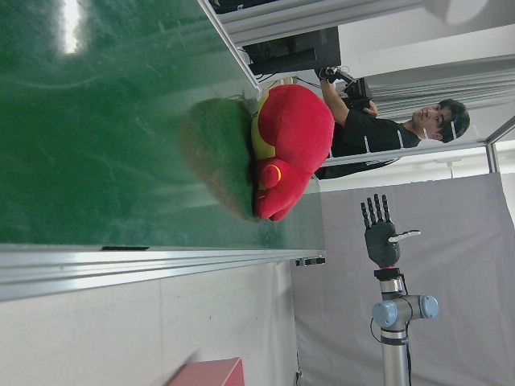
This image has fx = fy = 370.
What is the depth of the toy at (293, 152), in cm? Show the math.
True size: about 10.3 cm
Edge pixels: (255, 152), (328, 152)
Size in pixels = 328 - 255 = 73 px
Depth = focal length * true size / size in pixels = 370 * 10.3 / 73 = 52.2 cm
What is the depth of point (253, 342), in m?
1.067
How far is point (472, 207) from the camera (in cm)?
154.7
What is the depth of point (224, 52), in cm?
44.0
